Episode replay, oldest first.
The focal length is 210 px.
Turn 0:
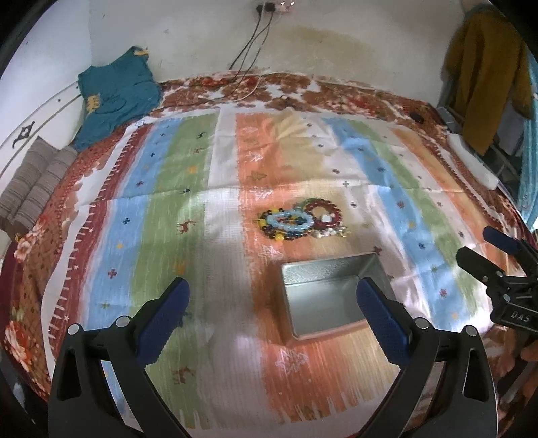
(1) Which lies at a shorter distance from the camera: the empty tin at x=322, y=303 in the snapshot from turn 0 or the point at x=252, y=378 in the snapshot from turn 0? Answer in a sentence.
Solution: When the empty tin at x=322, y=303 in the snapshot from turn 0 and the point at x=252, y=378 in the snapshot from turn 0 are compared by distance to the camera, the closer is the point at x=252, y=378 in the snapshot from turn 0.
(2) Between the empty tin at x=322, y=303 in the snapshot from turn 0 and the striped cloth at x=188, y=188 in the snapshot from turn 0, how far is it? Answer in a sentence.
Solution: The distance of the striped cloth at x=188, y=188 in the snapshot from turn 0 from the empty tin at x=322, y=303 in the snapshot from turn 0 is about 32.6 cm.
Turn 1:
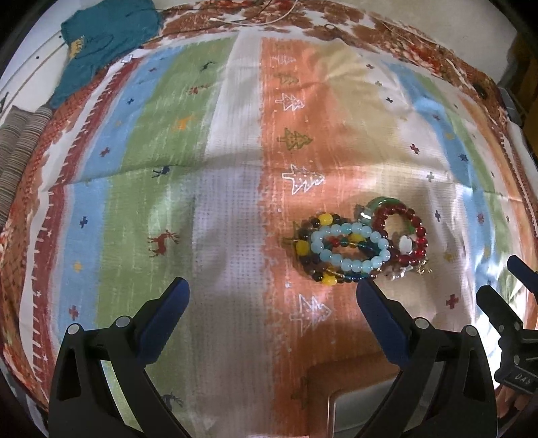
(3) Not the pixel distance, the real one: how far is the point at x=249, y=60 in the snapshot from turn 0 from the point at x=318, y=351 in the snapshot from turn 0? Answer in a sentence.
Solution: The actual distance between the point at x=249, y=60 in the snapshot from turn 0 and the point at x=318, y=351 in the snapshot from turn 0 is close to 111.9 cm.
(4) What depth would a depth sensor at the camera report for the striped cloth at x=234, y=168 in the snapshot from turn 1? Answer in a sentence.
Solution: In camera coordinates, the striped cloth at x=234, y=168 in the snapshot from turn 1 has a depth of 19.5 cm.
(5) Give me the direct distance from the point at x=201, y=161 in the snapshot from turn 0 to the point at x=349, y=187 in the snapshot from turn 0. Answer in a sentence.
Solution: The distance separating the point at x=201, y=161 in the snapshot from turn 0 and the point at x=349, y=187 in the snapshot from turn 0 is roughly 34.8 cm.
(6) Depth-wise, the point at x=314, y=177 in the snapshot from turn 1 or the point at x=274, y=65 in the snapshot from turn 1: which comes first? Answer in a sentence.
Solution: Comparing the point at x=314, y=177 in the snapshot from turn 1 and the point at x=274, y=65 in the snapshot from turn 1, the smaller distance from the camera belongs to the point at x=314, y=177 in the snapshot from turn 1.
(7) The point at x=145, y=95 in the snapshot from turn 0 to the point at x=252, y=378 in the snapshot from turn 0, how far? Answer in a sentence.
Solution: Measured in 3D, the distance from the point at x=145, y=95 in the snapshot from turn 0 to the point at x=252, y=378 in the snapshot from turn 0 is 97.7 cm.
